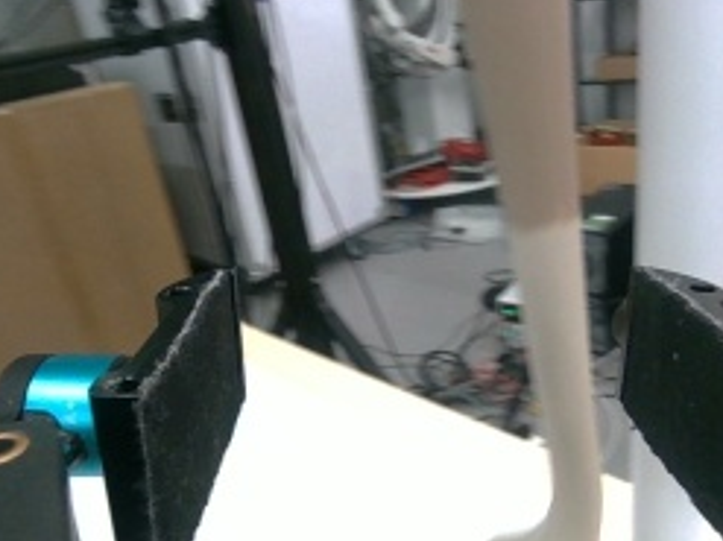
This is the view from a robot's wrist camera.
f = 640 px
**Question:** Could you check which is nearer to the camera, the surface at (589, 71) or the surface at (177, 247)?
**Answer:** The surface at (177, 247)

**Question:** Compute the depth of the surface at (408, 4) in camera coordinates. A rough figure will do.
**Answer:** Approx. 10 ft

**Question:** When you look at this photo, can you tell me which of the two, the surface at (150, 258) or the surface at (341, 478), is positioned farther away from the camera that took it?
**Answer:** The surface at (150, 258)

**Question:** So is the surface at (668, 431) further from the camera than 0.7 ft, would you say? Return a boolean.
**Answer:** False

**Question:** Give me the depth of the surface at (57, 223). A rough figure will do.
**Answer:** Approx. 6 ft

